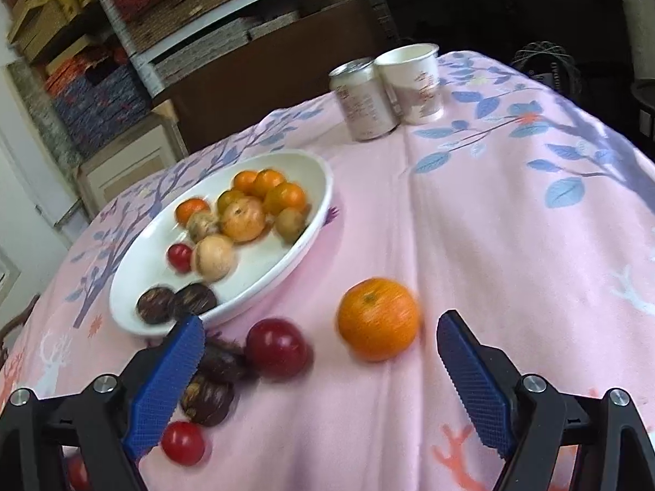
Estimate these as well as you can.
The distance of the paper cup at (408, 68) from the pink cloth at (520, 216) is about 0.210 metres.
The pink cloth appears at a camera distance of 0.200 metres.
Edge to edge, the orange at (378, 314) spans 0.043 metres.
